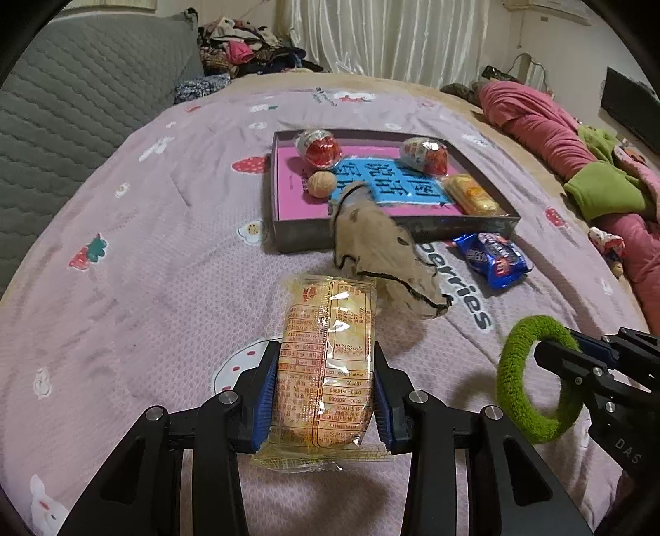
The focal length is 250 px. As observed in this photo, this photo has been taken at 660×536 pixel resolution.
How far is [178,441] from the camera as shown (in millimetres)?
59

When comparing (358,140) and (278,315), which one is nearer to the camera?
(278,315)

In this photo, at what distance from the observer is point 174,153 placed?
0.354 m

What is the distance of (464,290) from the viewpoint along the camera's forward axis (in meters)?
0.210

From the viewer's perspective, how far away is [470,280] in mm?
219

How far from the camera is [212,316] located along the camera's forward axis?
178mm

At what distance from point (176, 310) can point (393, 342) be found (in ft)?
0.551

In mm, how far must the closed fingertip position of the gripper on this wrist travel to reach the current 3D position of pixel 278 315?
65

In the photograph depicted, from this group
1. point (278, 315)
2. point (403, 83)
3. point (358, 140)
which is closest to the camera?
point (278, 315)

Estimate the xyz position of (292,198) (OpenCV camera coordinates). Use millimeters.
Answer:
(-38, -97, 280)

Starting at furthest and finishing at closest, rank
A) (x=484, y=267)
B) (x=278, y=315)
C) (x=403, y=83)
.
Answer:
1. (x=403, y=83)
2. (x=484, y=267)
3. (x=278, y=315)

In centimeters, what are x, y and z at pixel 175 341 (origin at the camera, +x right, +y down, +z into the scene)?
(-11.0, 4.3, 16.1)

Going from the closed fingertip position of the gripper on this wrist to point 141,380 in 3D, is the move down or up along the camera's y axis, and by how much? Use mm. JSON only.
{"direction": "down", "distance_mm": 36}

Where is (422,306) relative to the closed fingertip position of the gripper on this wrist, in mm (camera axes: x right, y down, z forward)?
(52, -22, 1)

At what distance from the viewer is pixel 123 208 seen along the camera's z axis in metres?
0.254

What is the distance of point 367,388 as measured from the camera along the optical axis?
0.305ft

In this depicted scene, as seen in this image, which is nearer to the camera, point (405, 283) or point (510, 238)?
point (405, 283)

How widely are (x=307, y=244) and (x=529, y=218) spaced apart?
0.351m

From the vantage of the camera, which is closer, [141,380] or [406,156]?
[141,380]

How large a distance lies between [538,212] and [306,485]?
48.8 cm

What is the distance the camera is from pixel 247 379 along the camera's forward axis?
0.286 feet

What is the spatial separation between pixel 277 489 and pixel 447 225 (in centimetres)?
27.0

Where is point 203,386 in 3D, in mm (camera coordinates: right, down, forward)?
(-80, 68, 144)

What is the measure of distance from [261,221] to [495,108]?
98.3 centimetres

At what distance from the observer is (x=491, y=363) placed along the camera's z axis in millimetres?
159

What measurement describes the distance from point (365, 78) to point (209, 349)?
1471 mm

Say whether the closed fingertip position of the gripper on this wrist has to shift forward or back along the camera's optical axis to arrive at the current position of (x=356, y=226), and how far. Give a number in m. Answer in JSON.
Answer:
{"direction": "forward", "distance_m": 0.021}
